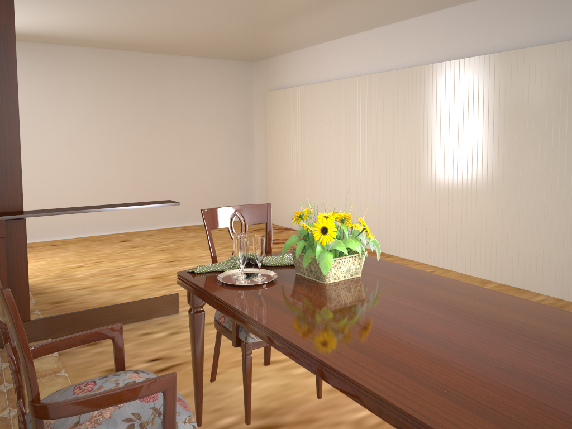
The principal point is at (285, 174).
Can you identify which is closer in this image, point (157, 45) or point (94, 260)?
point (94, 260)

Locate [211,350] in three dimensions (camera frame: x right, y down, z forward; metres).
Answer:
(-0.44, 1.03, 2.91)

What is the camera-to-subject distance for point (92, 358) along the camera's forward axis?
9.24 feet

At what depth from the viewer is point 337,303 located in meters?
1.42

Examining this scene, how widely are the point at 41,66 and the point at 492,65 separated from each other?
515 centimetres

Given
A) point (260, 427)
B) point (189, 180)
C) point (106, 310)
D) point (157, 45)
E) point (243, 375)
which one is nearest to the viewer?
point (243, 375)

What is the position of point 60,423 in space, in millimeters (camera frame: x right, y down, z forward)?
(-515, 568, 1129)

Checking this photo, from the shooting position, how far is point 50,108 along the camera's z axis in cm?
617

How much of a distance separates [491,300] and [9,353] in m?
1.25

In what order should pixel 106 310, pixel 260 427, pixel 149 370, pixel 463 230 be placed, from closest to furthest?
pixel 260 427 < pixel 149 370 < pixel 106 310 < pixel 463 230

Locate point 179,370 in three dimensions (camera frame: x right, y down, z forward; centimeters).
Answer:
(-57, 105, 266)

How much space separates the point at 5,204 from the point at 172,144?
4.08 metres

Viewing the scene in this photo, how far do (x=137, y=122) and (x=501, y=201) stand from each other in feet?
15.6

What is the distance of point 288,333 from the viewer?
1.20 m

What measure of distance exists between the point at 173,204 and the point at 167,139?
3.79 metres

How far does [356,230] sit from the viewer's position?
5.55 ft

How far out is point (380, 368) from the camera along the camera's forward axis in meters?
1.01

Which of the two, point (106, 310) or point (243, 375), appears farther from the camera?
point (106, 310)

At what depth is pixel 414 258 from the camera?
16.5ft

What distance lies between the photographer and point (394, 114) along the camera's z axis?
16.9 feet

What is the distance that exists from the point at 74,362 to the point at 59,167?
4039 millimetres

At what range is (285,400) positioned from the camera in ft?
7.70

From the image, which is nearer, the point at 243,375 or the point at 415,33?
the point at 243,375
